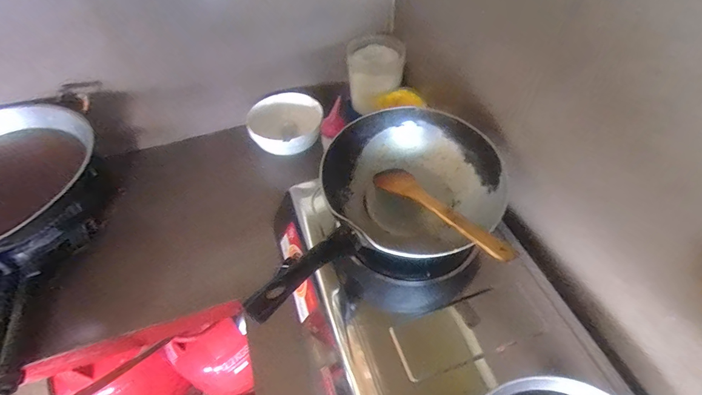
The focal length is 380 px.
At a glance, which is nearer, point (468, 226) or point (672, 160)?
point (672, 160)

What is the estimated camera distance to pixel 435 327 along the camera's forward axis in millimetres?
637

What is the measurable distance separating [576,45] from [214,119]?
3.005 feet

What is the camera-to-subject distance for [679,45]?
1.131 ft

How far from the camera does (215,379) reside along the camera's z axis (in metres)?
1.14

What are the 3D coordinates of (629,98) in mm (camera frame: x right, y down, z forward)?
(301, -107, 406)

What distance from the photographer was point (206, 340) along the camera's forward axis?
105.2cm

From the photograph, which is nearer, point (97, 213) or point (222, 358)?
point (97, 213)

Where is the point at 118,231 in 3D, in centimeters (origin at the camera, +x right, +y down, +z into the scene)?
(-52.9, 7.7, 85.5)

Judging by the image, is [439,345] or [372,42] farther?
[372,42]

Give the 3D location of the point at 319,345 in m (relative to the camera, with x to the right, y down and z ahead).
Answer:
(-0.052, 0.240, 0.608)

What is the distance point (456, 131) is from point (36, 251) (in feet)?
2.69

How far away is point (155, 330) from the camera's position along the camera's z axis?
2.329 ft

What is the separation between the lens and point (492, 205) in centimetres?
56.8

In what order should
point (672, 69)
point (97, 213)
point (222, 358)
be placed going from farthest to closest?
point (222, 358) > point (97, 213) > point (672, 69)

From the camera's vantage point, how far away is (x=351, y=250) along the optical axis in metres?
0.52

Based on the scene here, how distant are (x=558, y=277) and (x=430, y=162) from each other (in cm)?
27.5

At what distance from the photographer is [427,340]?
63.2 centimetres

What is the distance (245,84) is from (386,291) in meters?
0.74

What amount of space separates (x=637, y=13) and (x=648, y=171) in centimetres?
16.3

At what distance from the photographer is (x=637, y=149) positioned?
1.360ft

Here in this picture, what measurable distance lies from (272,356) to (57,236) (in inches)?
19.90

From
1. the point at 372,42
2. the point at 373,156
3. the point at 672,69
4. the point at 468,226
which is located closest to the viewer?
the point at 672,69
